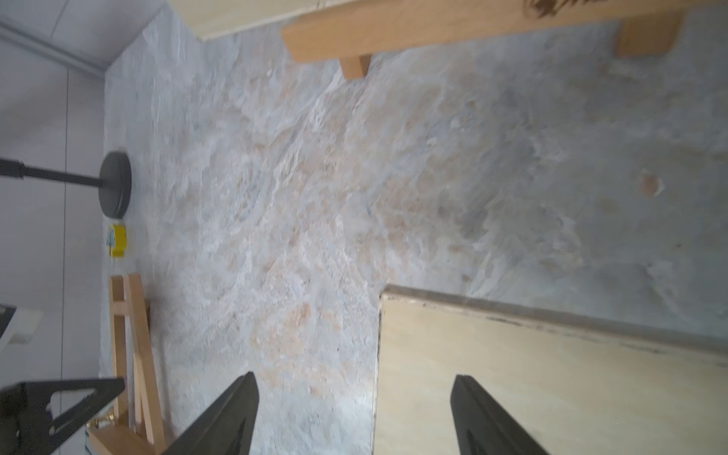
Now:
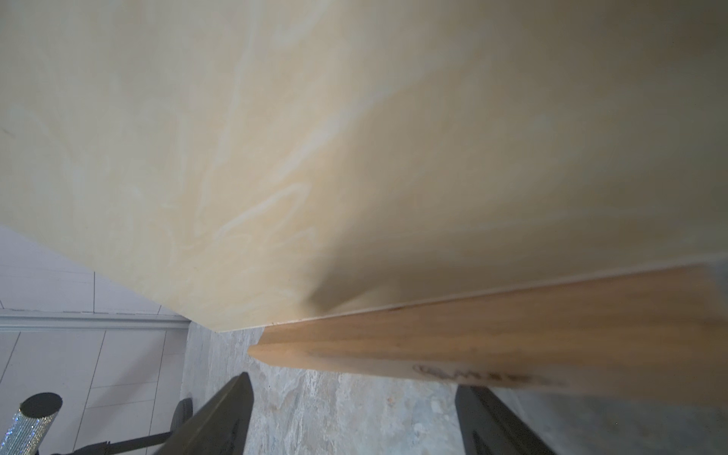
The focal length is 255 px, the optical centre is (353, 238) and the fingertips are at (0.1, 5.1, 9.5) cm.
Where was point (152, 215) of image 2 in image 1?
out of view
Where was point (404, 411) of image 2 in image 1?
[421, 131]
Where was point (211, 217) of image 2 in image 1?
out of view
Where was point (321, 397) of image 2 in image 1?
[327, 129]
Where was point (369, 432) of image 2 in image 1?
[379, 150]
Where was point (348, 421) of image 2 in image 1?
[356, 145]
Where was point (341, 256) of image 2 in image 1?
out of view
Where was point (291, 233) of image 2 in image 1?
out of view
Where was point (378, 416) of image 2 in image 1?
[392, 136]
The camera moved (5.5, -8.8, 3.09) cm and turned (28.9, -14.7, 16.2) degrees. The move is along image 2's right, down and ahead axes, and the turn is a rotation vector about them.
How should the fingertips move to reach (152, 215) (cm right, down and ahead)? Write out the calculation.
Match in image 1: out of view, so can't triangulate
Depth ≈ 9.1 cm
Right of the camera = (x − centre x) × depth ÷ focal length = (152 − 353) × 9.1 ÷ 255 = -7.2 cm
Down from the camera = (y − centre y) × depth ÷ focal length = (215 − 238) × 9.1 ÷ 255 = -0.8 cm
From the fingertips = (right, down, depth) − fingertips = (-7.2, -0.8, 9.1) − (0.1, 5.1, 9.5) = (-7.3, -5.9, -0.4) cm
Between the fingers? no
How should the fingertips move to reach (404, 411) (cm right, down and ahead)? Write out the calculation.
Match in image 1: (421, 131)
Lens distortion: small, but non-square pixels can throw off triangulation
Depth ≈ 14.4 cm
Right of the camera ≈ 2.9 cm
Down from the camera ≈ 9.1 cm
From the fingertips = (right, down, depth) − fingertips = (2.9, 9.1, 14.4) − (0.1, 5.1, 9.5) = (2.8, 4.0, 4.9) cm
Between the fingers? no
